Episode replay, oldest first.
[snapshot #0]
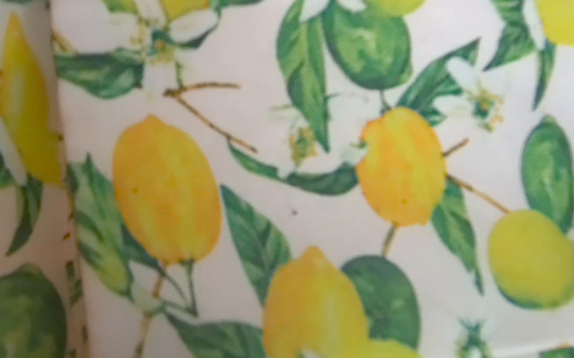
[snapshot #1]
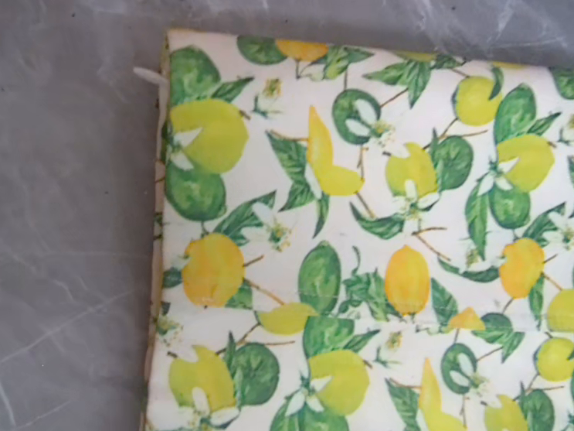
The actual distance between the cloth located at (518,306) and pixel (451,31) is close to 0.116 meters.
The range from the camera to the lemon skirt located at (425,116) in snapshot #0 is 0.121 meters.
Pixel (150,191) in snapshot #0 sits 0.092 meters from the camera.
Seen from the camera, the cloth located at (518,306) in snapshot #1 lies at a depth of 0.219 meters.
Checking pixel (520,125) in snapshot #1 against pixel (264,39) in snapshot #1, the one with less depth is pixel (264,39) in snapshot #1.
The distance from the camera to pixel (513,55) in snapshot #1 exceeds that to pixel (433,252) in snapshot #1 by 0.052 meters.
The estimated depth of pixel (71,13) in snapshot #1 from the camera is 0.181 meters.
